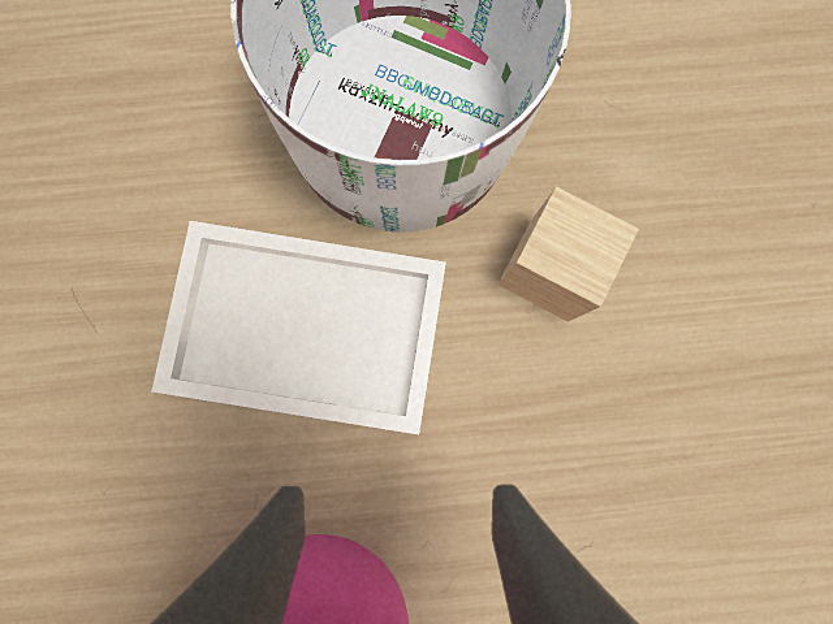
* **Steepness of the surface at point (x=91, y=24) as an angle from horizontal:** 0°
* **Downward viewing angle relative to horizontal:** 81°
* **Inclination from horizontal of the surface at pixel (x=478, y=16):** 87°
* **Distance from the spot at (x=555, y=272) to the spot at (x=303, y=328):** 11 centimeters
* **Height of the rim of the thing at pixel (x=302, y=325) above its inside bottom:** 1 centimeter
